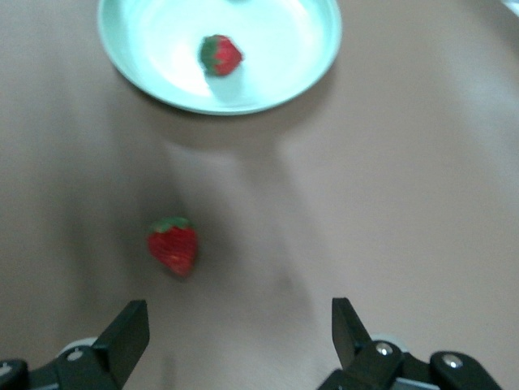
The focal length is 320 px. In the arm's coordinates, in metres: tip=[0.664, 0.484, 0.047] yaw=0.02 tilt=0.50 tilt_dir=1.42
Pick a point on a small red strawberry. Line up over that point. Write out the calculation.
Small red strawberry: at (172, 240)
Where the gripper would land: (238, 312)
Gap right in the picture ≈ -0.044 m
Gap up in the picture ≈ 0.044 m
Picture right, in the arm's axes = (cos(yaw), sin(yaw)) = (cos(0.02), sin(0.02)) = (1.000, 0.020)
Picture up, in the arm's axes = (-sin(yaw), cos(yaw)) = (-0.020, 1.000)
Move = gap right × picture right + gap up × picture up = -0.044 × (1.000, 0.020) + 0.044 × (-0.020, 1.000) = (-0.045, 0.043) m
New position = tip + move = (0.664, 0.484) + (-0.045, 0.043) = (0.619, 0.527) m
Distance to move = √((-0.045)² + 0.043²) = 0.062 m
Already lined up (within 0.02 m)? 0.062 ≥ 0.02, so no
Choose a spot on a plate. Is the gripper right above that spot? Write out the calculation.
Plate: at (287, 40)
Where the gripper would land: (238, 312)
Gap right in the picture ≈ 0.041 m
Gap up in the picture ≈ 0.227 m
Picture right, in the arm's axes = (cos(yaw), sin(yaw)) = (cos(0.02), sin(0.02)) = (1.000, 0.020)
Picture up, in the arm's axes = (-sin(yaw), cos(yaw)) = (-0.020, 1.000)
Move = gap right × picture right + gap up × picture up = 0.041 × (1.000, 0.020) + 0.227 × (-0.020, 1.000) = (0.036, 0.228) m
New position = tip + move = (0.664, 0.484) + (0.036, 0.228) = (0.700, 0.712) m
Distance to move = √(0.036² + 0.228²) = 0.231 m
Lined up (within 0.02 m)? 0.231 ≥ 0.02, so no
